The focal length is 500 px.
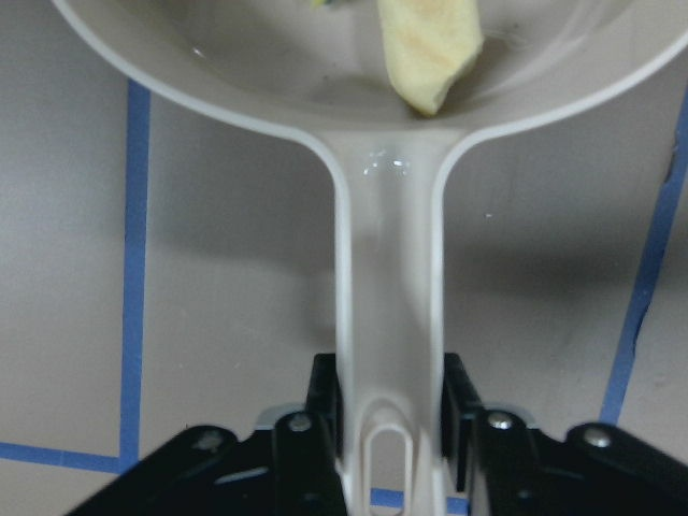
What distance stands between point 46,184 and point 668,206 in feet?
0.92

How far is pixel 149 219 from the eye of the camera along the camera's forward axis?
22.9 cm

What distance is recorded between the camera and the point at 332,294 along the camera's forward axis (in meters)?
0.24

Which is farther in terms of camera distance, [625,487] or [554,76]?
[554,76]

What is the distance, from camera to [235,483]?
0.330 feet

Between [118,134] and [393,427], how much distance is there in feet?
0.56

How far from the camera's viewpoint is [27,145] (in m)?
0.22

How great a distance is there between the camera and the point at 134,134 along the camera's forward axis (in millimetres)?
220

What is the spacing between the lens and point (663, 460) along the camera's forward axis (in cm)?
9.6

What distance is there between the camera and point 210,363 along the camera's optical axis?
0.24 meters

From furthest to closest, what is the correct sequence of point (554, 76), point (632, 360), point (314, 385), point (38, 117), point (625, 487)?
point (632, 360)
point (38, 117)
point (554, 76)
point (314, 385)
point (625, 487)

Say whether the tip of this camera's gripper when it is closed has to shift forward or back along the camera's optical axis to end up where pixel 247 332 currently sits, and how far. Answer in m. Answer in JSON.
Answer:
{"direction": "forward", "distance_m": 0.081}

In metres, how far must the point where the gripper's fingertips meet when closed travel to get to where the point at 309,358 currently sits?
0.09

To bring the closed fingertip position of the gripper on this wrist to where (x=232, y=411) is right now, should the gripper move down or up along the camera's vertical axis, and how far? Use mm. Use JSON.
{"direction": "down", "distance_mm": 38}

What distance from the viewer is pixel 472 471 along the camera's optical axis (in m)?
0.11

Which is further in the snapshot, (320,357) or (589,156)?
(589,156)

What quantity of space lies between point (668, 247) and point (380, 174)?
160 mm

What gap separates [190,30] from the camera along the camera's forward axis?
0.19 metres

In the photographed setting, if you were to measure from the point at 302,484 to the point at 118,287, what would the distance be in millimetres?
185

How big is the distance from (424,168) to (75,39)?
0.17 metres

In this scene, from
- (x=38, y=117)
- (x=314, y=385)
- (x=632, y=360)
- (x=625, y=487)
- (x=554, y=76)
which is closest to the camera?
(x=625, y=487)

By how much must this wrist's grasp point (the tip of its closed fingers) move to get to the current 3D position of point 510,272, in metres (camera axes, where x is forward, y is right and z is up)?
(0.074, 0.061, 0.031)

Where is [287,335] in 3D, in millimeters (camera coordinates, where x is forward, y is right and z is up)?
(240, -31, -38)

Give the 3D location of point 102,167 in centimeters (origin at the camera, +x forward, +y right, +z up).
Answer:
(22.3, -11.1, 4.0)

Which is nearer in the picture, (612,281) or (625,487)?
(625,487)

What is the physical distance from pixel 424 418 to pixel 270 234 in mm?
119

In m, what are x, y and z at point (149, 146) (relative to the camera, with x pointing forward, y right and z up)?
(0.221, -0.089, 0.049)
